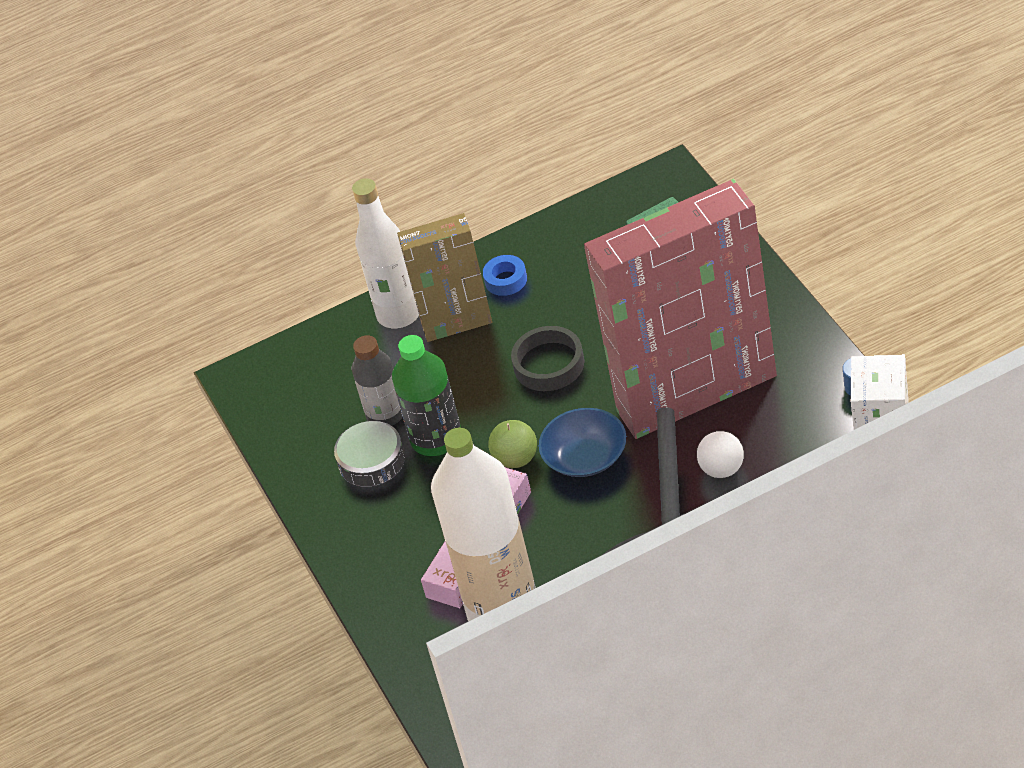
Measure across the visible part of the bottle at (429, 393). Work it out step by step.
Real span ≈ 6.5 cm
Opposite edges: (399, 402), (450, 388)
Apparent span = √((450 − 399)² + (402 − 388)²) = 53 px
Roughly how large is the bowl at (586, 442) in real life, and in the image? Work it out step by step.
Real span ≈ 10.7 cm
Opposite edges: (539, 442), (625, 442)
Apparent span = 625 − 539 = 86 px
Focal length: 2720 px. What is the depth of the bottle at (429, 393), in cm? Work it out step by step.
Depth = focal length × real span ÷ apparent span = 2720 × 6.5 ÷ 53 = 333.6 cm
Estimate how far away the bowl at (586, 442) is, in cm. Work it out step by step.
Depth = focal length × real span ÷ apparent span = 2720 × 10.7 ÷ 86 = 338.4 cm
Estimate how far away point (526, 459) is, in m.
3.355
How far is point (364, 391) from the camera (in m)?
3.416
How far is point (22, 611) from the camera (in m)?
4.167
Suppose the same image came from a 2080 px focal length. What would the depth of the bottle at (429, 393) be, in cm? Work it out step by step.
Depth = focal length × real span ÷ apparent span = 2080 × 6.5 ÷ 53 = 255.1 cm
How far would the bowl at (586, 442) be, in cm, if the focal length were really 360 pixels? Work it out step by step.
Depth = focal length × real span ÷ apparent span = 360 × 10.7 ÷ 86 = 44.8 cm
